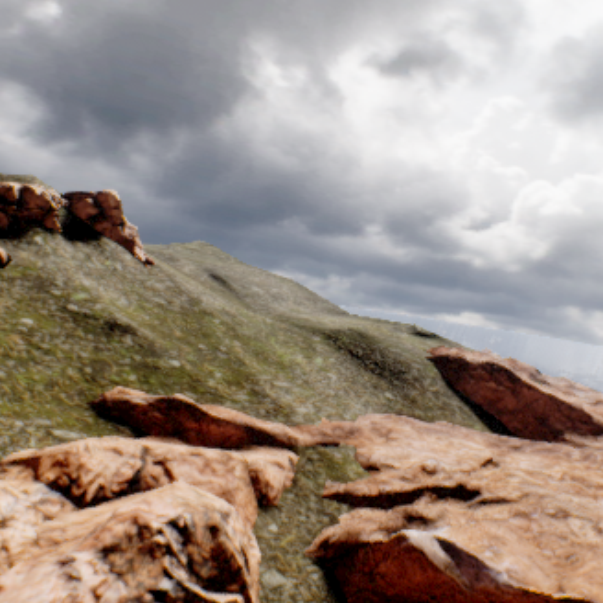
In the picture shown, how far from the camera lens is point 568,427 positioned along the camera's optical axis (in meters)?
81.2

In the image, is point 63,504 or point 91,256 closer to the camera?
point 63,504

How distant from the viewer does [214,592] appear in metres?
34.8

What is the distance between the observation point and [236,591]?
35.4 m

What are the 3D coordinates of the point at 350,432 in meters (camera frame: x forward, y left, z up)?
(62.01, -5.20, -12.71)

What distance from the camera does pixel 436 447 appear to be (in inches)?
2433

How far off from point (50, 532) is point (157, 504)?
229 inches

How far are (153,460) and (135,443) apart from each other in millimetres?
2205

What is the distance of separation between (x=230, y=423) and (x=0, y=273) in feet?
104

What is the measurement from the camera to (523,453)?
219 feet

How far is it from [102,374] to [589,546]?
140 feet

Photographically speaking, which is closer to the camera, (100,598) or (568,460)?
(100,598)

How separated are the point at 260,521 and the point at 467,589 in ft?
50.5

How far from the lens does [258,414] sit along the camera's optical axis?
60.4 meters

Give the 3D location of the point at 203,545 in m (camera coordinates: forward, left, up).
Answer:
(35.48, 5.14, -12.91)

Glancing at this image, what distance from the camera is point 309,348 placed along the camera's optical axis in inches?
3201

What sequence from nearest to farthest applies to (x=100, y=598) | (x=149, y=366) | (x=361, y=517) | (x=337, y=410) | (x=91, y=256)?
1. (x=100, y=598)
2. (x=361, y=517)
3. (x=149, y=366)
4. (x=337, y=410)
5. (x=91, y=256)

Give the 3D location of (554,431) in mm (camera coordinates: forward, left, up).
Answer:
(80328, -34169, -16900)

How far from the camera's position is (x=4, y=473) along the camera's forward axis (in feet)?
136

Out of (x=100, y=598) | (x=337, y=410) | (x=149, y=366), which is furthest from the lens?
(x=337, y=410)

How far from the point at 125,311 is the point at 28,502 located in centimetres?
3369

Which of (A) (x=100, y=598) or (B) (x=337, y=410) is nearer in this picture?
(A) (x=100, y=598)

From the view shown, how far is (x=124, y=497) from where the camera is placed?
1625 inches
